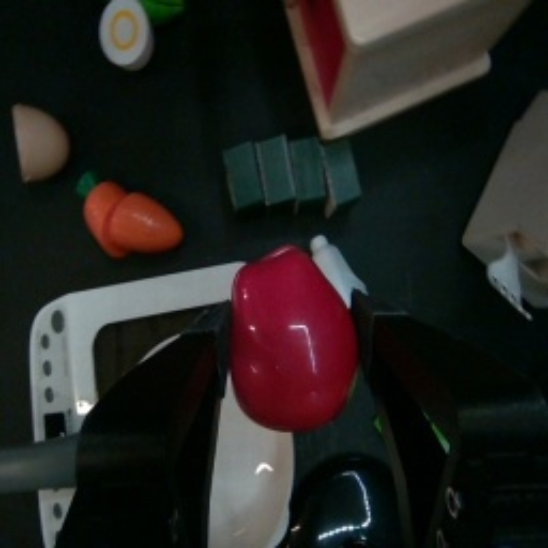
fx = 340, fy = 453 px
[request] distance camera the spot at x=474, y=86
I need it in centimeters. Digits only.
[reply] 29.0
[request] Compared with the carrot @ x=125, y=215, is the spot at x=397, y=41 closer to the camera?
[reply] yep
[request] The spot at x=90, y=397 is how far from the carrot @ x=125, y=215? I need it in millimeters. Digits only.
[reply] 102
